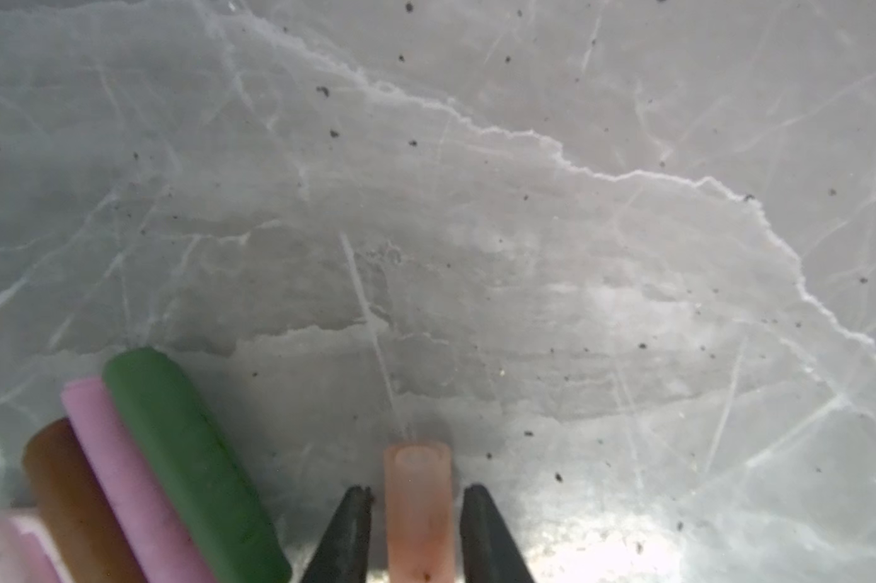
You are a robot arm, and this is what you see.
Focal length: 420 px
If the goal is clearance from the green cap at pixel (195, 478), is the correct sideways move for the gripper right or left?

right

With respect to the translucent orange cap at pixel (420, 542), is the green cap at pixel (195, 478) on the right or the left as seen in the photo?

left

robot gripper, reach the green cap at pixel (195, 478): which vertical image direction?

up

